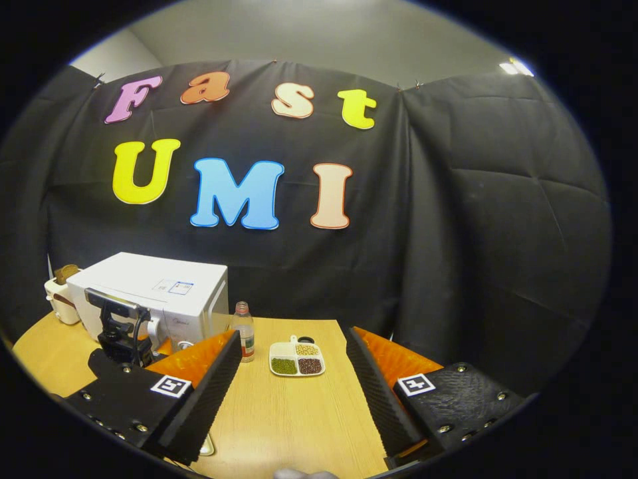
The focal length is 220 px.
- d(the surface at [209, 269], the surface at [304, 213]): 432 mm
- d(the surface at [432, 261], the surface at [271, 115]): 895 mm
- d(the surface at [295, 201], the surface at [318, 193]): 101 mm
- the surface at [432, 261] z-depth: 702 mm
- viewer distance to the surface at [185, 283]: 420 mm
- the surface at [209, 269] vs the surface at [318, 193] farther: the surface at [318, 193]
